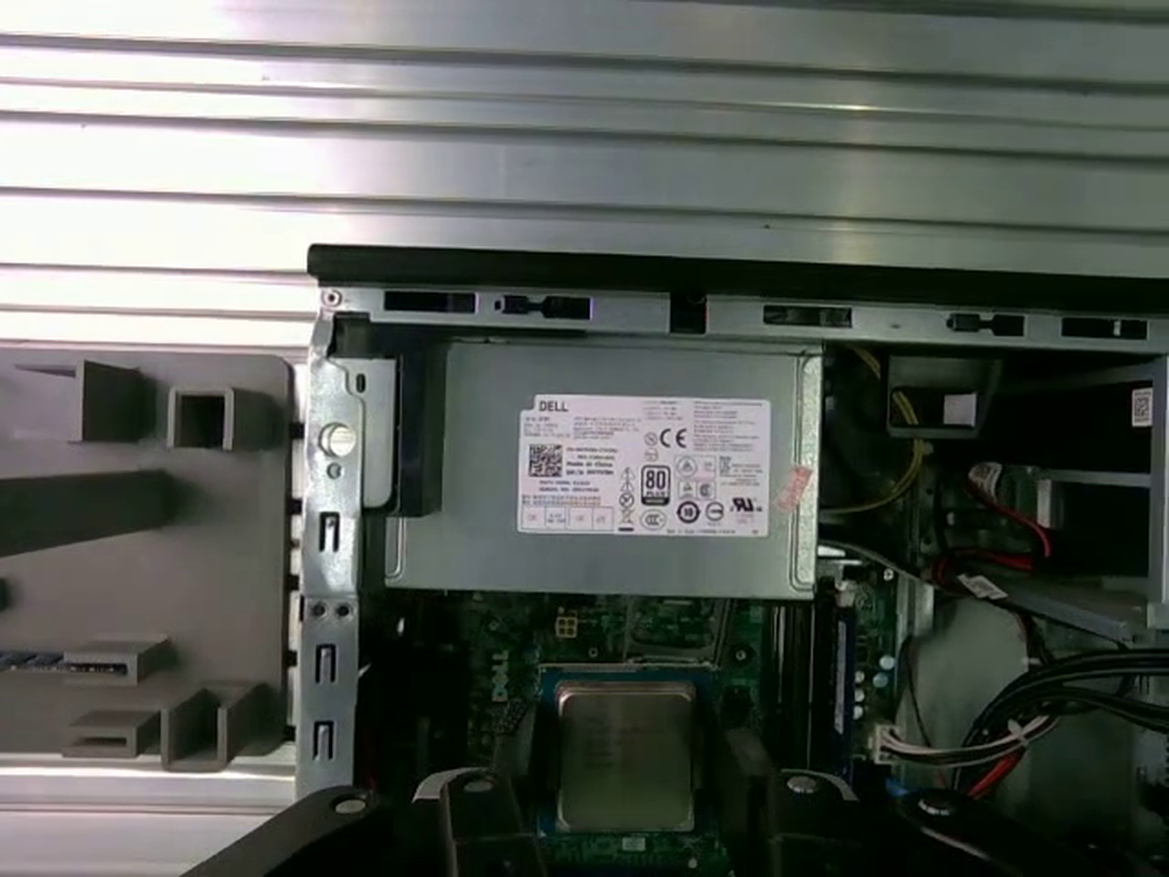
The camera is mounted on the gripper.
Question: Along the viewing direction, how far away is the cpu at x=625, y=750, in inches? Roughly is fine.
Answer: 6

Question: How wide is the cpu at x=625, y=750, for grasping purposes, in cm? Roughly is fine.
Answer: 3

